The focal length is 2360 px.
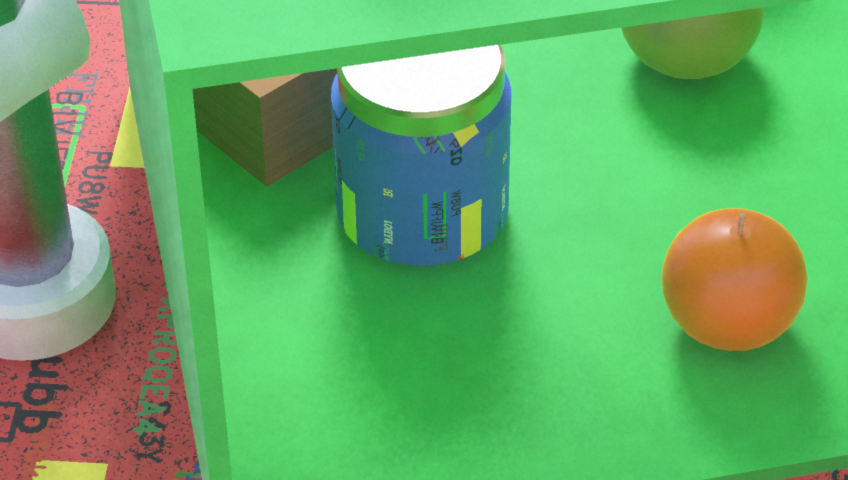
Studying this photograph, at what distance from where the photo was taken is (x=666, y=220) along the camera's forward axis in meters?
1.109

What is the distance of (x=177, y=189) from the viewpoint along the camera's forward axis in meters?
0.819

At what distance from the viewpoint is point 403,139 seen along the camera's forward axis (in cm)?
103.2

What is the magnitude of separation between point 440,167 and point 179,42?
0.265 m

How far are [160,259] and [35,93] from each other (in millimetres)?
155

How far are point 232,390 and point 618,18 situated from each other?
1.011 feet

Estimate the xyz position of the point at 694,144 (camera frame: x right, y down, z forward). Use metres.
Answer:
(0.131, -0.046, 1.146)

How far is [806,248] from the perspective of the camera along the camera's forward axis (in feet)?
3.593

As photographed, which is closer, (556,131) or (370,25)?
(370,25)

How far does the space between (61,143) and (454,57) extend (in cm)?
22.7

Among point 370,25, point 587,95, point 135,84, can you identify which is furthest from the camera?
point 587,95

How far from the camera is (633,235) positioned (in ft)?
3.616

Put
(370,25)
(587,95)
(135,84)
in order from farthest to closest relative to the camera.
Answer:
(587,95) → (135,84) → (370,25)

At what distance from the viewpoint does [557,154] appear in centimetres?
114.2

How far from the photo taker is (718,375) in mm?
1040

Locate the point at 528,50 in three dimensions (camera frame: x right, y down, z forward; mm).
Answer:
(53, -96, 1197)

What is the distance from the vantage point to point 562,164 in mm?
1137

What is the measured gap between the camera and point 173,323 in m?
1.075

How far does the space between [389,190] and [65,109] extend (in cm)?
21.4

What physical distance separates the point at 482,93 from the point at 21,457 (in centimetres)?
25.5

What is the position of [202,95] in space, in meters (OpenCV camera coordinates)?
(-0.106, -0.069, 1.132)

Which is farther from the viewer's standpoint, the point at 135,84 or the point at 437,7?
the point at 135,84
